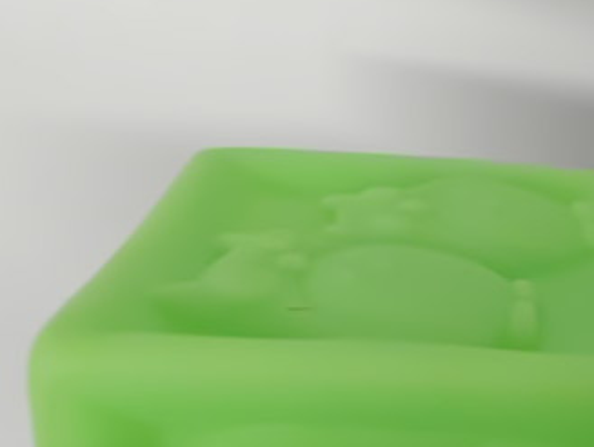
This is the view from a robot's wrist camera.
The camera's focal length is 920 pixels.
Relative to the camera, the spot at pixel (49, 84) sits at a depth of 199 mm.
In this image, the depth of the spot at pixel (578, 387) is roughly 70 mm.
The camera is separated from the spot at pixel (124, 229) by 208 mm.
